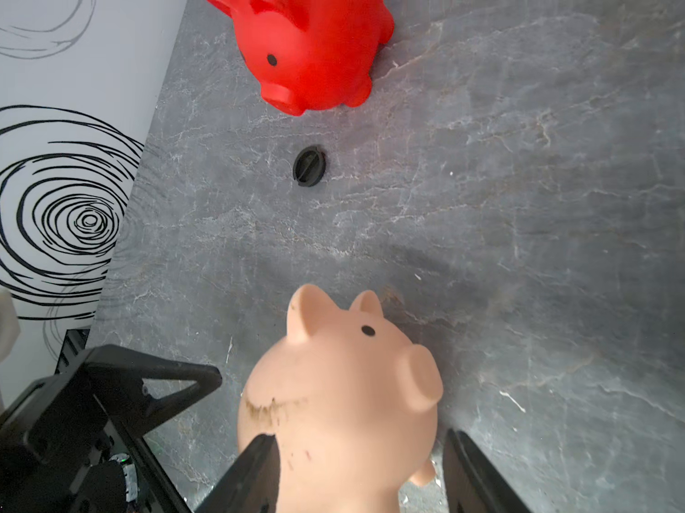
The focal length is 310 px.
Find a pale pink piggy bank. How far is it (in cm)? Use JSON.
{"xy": [342, 390], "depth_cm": 13.3}
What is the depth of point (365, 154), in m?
0.258
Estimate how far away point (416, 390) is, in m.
0.140
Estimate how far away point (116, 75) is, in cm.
47.3
